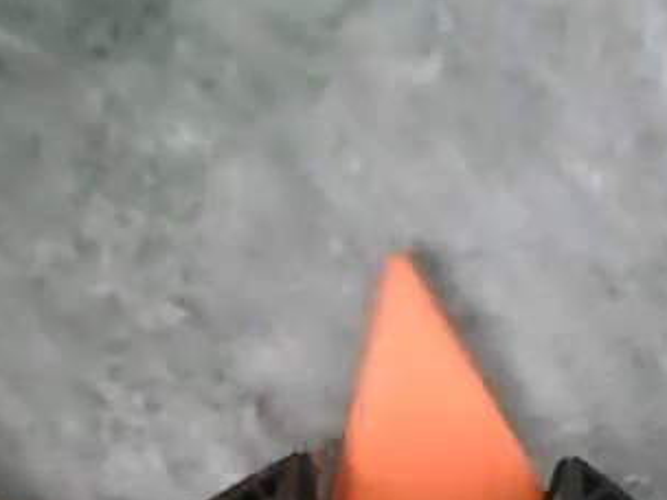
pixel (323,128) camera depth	12 cm.
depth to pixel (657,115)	12 cm.
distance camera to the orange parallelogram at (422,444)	12 cm.
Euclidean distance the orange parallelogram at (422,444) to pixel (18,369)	5 cm.
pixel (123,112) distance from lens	12 cm.
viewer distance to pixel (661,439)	13 cm.
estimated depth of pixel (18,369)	12 cm.
